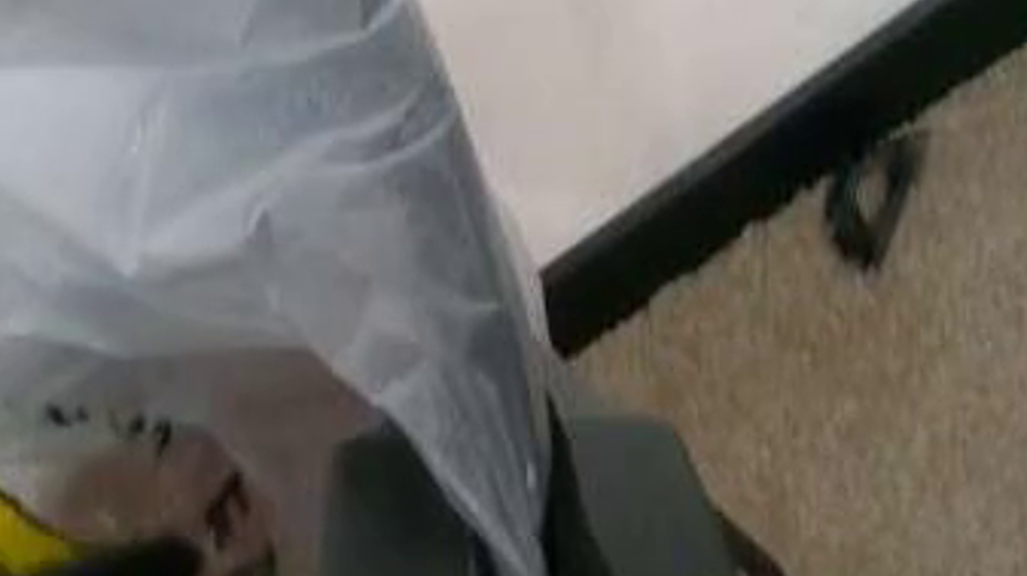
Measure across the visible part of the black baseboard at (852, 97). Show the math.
Physical span ≈ 4.6 cm
Edges: (829, 64), (880, 136)
Span in pixels = √((880 − 829)² + (136 − 64)²) = 88 px
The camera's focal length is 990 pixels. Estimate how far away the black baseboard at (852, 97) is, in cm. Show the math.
Distance from the camera = focal length × physical span / span in pixels = 990 × 4.6 / 88 = 51.8 cm
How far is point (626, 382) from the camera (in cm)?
53.7
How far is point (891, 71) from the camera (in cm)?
52.4
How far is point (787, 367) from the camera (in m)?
0.498
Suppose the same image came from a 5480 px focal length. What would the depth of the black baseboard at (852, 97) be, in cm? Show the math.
Distance from the camera = focal length × physical span / span in pixels = 5480 × 4.6 / 88 = 286.5 cm
